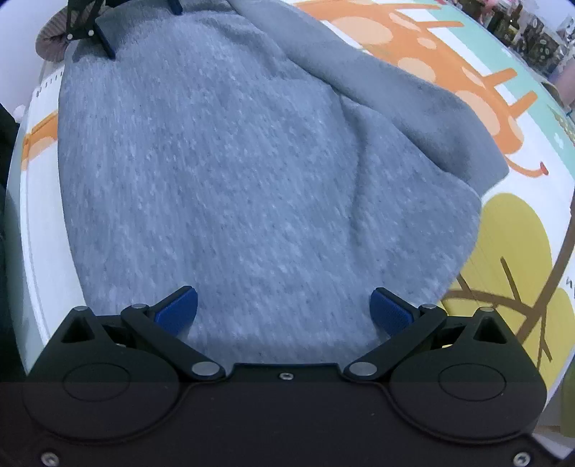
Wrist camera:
The spot at pixel (240,275) or the spot at pixel (153,73): which one is farther away from the camera? Tell me briefly.
Farther: the spot at pixel (153,73)
Which one is less deep in the scene, the spot at pixel (152,75) or the spot at pixel (389,167)? Answer in a sentence.
The spot at pixel (389,167) is closest.
Report the depth difference of the spot at pixel (501,270) with respect to the spot at pixel (130,355). Report lengths in cm. Tell me briefly.
Close to 14.2 cm.
